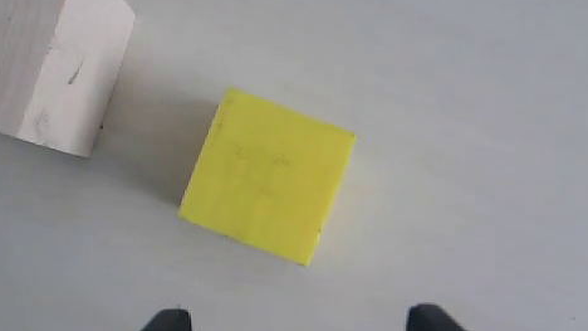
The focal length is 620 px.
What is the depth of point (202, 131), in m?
0.324
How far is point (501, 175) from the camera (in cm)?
31.6
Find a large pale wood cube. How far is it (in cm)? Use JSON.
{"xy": [13, 28], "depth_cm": 24.7}
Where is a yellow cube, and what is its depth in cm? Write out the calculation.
Pixel: (273, 164)
Edge pixels: (202, 151), (333, 201)
Size in the image = √((333 - 202)² + (201 - 151)²) = 140 px
Real size ≈ 5.9 cm
Distance = focal length · real size / size in the image = 620 · 5.9 / 140 = 26.1 cm
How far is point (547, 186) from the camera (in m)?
0.315
